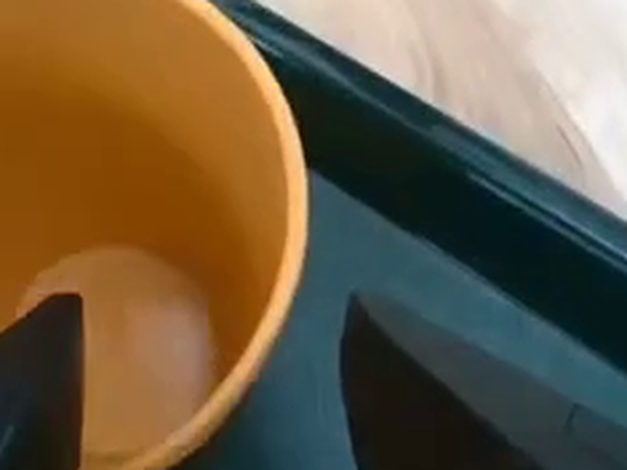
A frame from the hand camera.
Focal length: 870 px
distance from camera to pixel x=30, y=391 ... 0.07 m
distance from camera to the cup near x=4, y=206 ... 0.17 m
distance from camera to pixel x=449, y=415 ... 0.08 m
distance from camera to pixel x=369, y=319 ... 0.10 m
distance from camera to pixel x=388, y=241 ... 0.23 m
